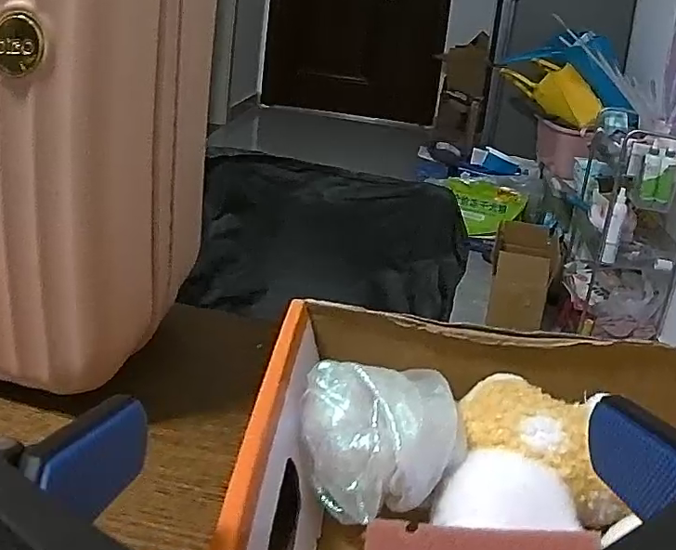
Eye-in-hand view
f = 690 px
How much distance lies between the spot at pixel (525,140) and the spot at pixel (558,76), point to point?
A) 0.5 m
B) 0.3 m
A
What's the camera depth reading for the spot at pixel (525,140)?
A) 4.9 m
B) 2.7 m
B
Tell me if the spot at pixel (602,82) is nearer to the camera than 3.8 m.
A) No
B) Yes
B
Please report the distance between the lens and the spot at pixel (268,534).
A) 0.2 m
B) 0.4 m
A
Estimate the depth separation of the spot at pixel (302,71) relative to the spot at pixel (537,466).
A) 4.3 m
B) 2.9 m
A
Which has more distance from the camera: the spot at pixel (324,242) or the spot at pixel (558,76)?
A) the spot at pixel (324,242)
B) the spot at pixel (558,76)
B
